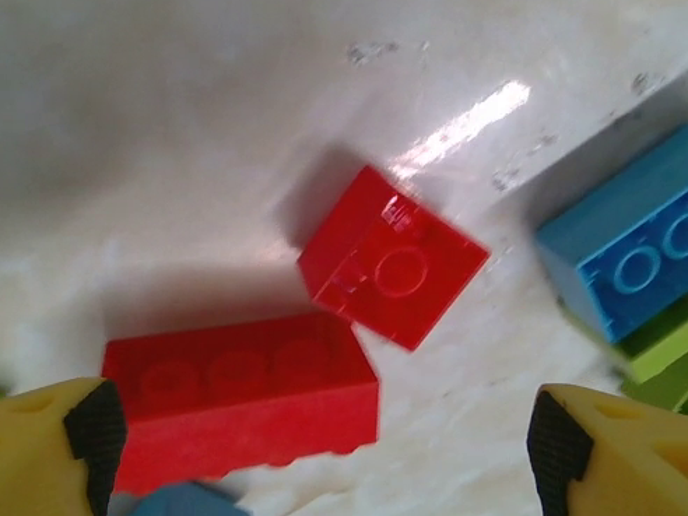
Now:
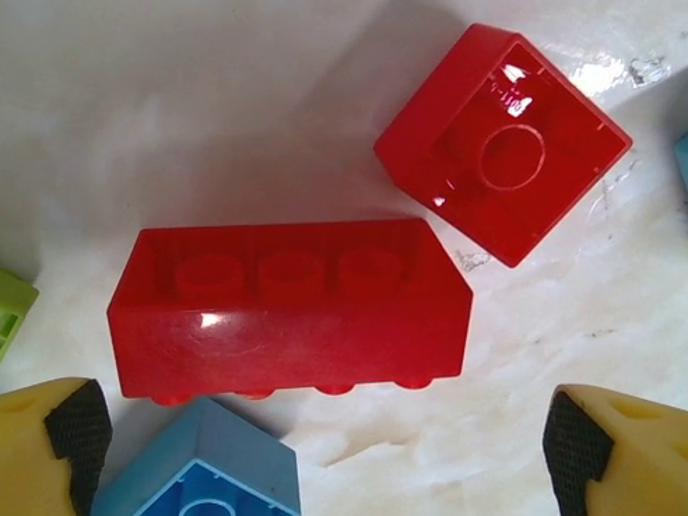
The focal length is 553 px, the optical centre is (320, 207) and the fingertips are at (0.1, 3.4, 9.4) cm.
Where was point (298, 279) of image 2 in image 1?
[242, 376]
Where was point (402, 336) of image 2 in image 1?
[327, 419]
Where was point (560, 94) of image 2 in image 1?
[434, 223]
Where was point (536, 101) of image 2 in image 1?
[416, 229]
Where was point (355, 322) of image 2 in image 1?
[292, 410]
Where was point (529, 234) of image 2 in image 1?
[421, 325]
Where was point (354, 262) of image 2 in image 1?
[287, 355]
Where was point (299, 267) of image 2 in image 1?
[242, 364]
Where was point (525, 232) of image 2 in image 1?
[418, 324]
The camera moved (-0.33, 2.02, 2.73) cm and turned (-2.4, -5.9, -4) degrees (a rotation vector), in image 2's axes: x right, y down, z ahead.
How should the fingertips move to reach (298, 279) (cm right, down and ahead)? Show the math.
Same point in image 1: (242, 376)
Lens distortion: small
Without the rotation = (242, 376) rotated by (2.4, 5.9, 4) degrees = (289, 346)
Disparity in y = 346 - 279 = 67 px
Pixels from centre = 346 - 207 = 139 px
Depth = (focal length * move down - pixels from centre * move ahead) / disparity = (553 * 2.02 - 139 * 2.73) / 67 = (1117.06 - 379.47) / 67 = 737.59 / 67 = 11.0 cm
Right of the camera = (x - centre x) * depth / focal length = (298 - 320) * 11.0 / 553 = -0.4 cm
Down from the camera = (y - centre y) * depth / focal length = (279 - 207) * 11.0 / 553 = 1.4 cm
From the fingertips = (right, down, depth) - fingertips = (-0.4, 1.4, 11.0) - (0.1, 3.4, 9.4) = (-0.5, -2.0, 1.6) cm
Between the fingers? no
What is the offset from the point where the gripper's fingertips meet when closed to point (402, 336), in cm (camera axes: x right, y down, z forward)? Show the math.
Same point in image 1: (327, 419)
Lens distortion: small
Without the rotation = (327, 419) rotated by (2.4, 5.9, 4) degrees = (370, 396)
Disparity in y = 396 - 336 = 60 px
Pixels from centre = 396 - 207 = 189 px
Depth = (focal length * move down - pixels from centre * move ahead) / disparity = (553 * 2.02 - 189 * 2.73) / 60 = (1117.06 - 515.97) / 60 = 601.09 / 60 = 10.0 cm
Right of the camera = (x - centre x) * depth / focal length = (402 - 320) * 10.0 / 553 = 1.5 cm
Down from the camera = (y - centre y) * depth / focal length = (336 - 207) * 10.0 / 553 = 2.3 cm
From the fingertips = (right, down, depth) - fingertips = (1.5, 2.3, 10.0) - (0.1, 3.4, 9.4) = (1.4, -1.1, 0.6) cm
Between the fingers? maybe
